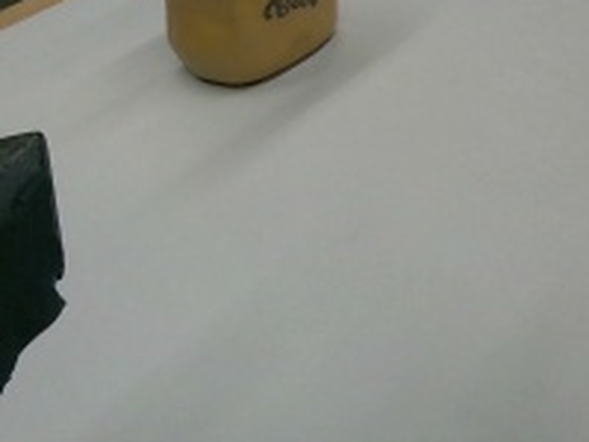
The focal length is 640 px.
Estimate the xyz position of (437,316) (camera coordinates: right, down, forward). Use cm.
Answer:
(4.0, 2.7, 17.9)

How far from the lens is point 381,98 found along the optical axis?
0.27m

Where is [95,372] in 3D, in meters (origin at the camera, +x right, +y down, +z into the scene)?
(-0.057, 0.043, 0.184)

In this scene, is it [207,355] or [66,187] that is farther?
[66,187]

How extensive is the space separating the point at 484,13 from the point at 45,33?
0.26m

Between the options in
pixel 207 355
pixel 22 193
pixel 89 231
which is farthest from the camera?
pixel 89 231

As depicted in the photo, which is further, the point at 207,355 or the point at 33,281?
the point at 207,355

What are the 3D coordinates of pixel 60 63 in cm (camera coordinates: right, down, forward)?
(-13.1, -8.8, 35.3)

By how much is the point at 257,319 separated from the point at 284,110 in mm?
115

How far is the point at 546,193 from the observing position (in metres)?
0.21

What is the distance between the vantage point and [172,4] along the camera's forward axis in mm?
285

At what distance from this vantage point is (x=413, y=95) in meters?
0.27

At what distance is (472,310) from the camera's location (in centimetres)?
17.9

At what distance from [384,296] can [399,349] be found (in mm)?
19

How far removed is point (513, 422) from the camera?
15.2cm

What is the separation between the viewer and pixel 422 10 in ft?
1.07

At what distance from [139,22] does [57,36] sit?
5.3cm

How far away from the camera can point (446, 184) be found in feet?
0.72

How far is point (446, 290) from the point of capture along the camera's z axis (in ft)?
0.61

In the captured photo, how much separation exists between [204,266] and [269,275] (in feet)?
0.07

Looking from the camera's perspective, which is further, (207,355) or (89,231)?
(89,231)

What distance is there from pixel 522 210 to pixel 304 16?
0.14 m

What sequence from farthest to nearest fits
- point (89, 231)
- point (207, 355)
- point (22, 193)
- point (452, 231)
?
1. point (89, 231)
2. point (452, 231)
3. point (207, 355)
4. point (22, 193)
